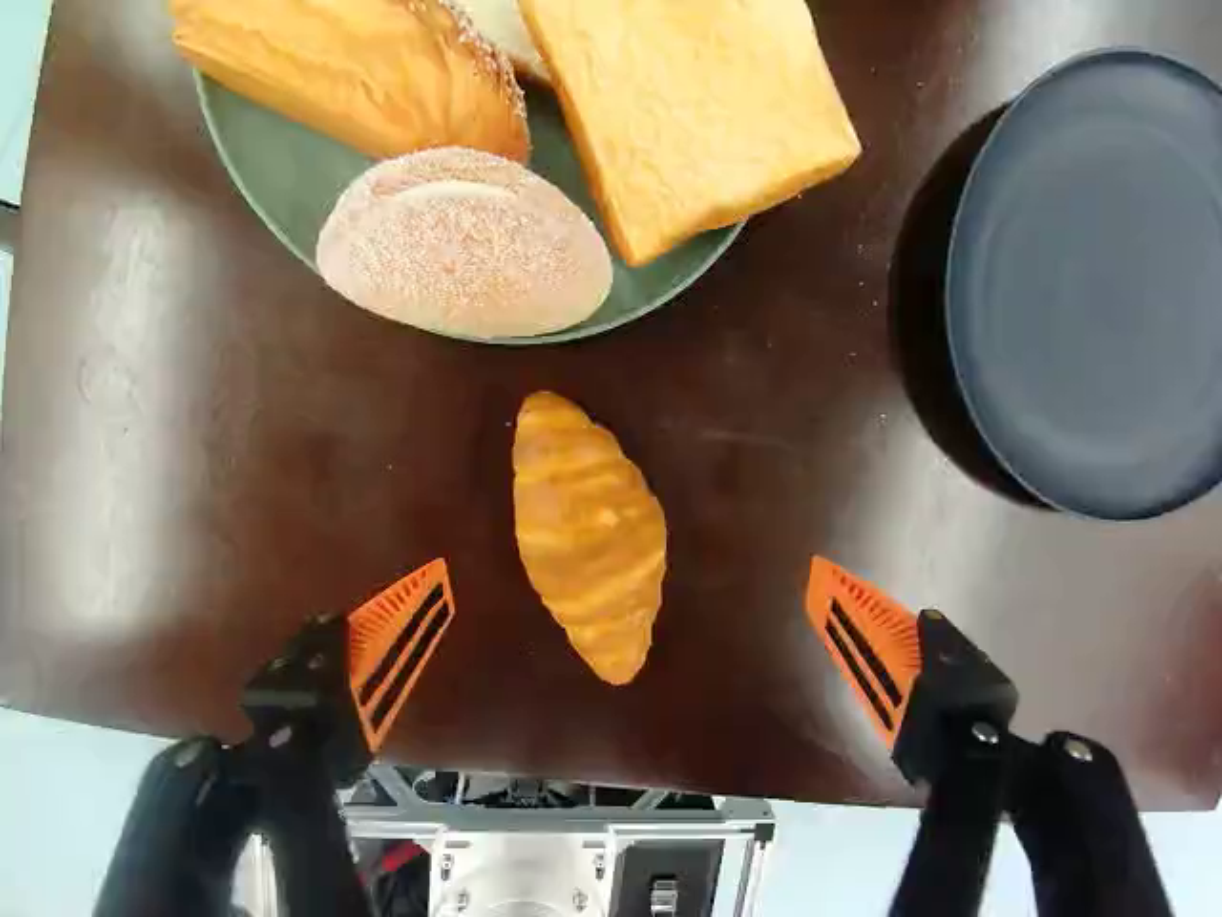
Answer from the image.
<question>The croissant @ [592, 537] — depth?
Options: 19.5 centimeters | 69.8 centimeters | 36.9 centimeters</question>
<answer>19.5 centimeters</answer>
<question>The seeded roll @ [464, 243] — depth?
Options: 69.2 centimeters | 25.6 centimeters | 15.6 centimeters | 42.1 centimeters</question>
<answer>15.6 centimeters</answer>
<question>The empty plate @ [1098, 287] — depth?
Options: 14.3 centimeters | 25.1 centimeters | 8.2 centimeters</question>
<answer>25.1 centimeters</answer>
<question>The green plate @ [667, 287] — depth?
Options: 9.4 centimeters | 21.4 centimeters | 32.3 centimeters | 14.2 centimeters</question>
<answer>21.4 centimeters</answer>
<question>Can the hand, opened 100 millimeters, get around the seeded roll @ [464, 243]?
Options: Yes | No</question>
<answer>Yes</answer>
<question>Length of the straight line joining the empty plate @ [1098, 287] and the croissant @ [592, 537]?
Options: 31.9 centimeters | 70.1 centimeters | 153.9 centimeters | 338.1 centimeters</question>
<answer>31.9 centimeters</answer>
